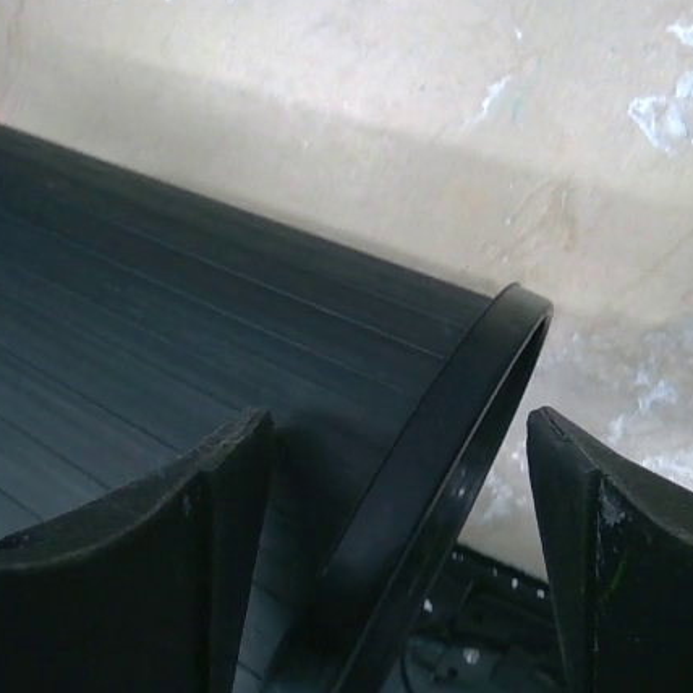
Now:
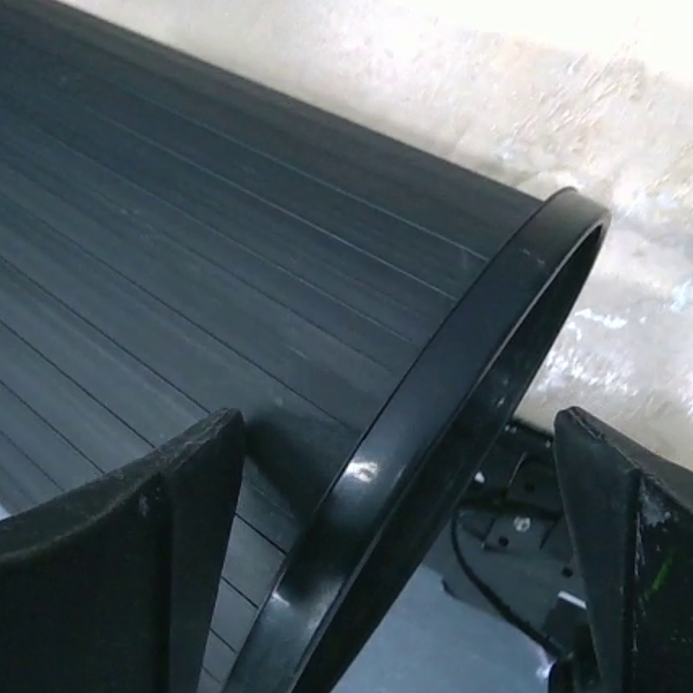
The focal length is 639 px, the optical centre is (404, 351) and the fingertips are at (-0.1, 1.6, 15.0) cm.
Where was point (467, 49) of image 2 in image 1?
[411, 199]
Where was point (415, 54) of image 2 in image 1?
[365, 200]
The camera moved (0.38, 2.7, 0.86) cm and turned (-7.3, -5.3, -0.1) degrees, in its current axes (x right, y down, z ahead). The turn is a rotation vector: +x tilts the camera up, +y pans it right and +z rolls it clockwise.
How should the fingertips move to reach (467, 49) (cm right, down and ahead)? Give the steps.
In image 1: (411, 199)
Lens distortion: small
With the camera's turn undone = (411, 199) rotated by (7.3, 5.3, 0.1) degrees = (472, 109)
Parallax in y = 109 − 49 = 60 px
Pixels from centre = 109 − 351 = -242 px
Depth = (focal length × move down − pixels from centre × move ahead) / parallax = (639 × 2.7 − (-242) × 0.86) / 60 = (1725.3 − (-208.12)) / 60 = 1933.42 / 60 = 32.2 cm
Right of the camera ≈ 3.2 cm
Down from the camera ≈ -15.5 cm
Offset = (right, down, depth) − fingertips = (3.2, -15.5, 32.2) − (-0.1, 1.6, 15.0) = (3.3, -17.1, 17.2) cm
Would the fingertips close on that exact spot? no
